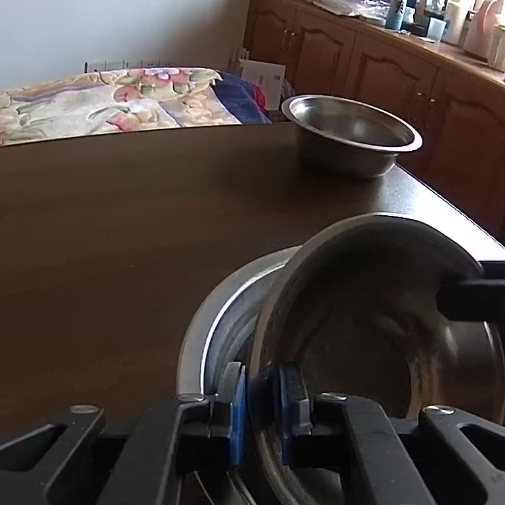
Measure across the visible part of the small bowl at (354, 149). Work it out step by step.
True size: about 10.0 cm
Edges: (293, 122), (405, 152)
Apparent size = sqrt((405 - 293)^2 + (152 - 122)^2) = 116 px
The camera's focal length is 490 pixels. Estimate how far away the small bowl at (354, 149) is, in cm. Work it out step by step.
Depth = focal length * true size / apparent size = 490 * 10.0 / 116 = 42.2 cm
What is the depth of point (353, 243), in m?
0.178
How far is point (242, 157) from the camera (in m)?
0.427
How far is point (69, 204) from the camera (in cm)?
32.4
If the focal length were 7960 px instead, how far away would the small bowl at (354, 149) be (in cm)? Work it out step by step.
Depth = focal length * true size / apparent size = 7960 * 10.0 / 116 = 686.2 cm
